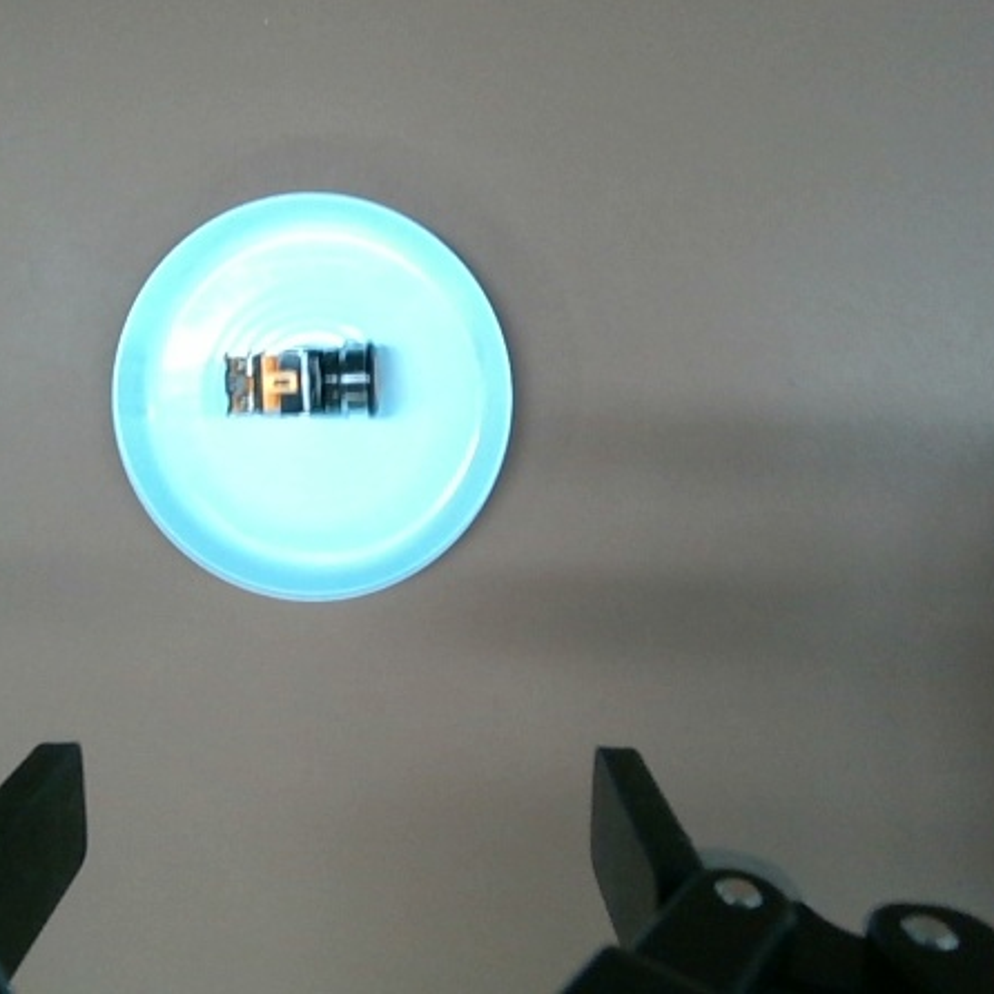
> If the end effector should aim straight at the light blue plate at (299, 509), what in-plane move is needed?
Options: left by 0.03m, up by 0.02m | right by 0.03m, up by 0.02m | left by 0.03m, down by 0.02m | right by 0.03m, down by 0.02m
left by 0.03m, up by 0.02m
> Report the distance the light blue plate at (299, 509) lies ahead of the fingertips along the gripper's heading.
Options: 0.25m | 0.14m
0.25m
